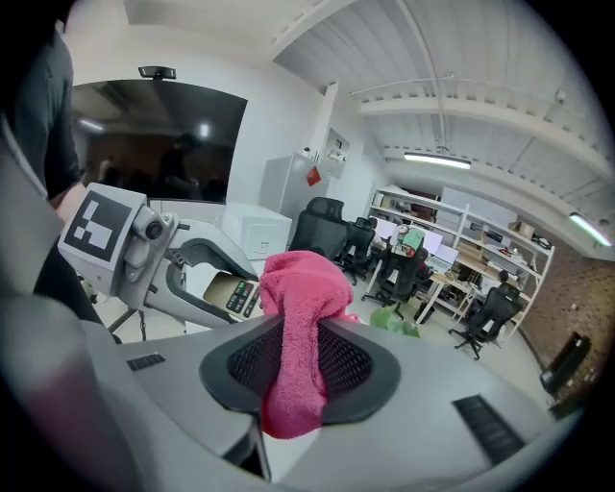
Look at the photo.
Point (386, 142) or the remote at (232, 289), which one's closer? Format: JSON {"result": "remote at (232, 289)"}
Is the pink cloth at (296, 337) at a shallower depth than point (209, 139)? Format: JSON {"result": true}
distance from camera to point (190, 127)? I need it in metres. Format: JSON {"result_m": 0.57}
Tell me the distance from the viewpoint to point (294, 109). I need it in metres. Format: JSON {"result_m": 1.38}
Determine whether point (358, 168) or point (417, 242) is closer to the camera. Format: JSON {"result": "point (417, 242)"}
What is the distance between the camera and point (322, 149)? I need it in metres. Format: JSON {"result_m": 1.62}
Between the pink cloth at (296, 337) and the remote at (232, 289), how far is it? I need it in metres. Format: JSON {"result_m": 0.10}
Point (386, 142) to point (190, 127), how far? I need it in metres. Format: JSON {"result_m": 3.42}
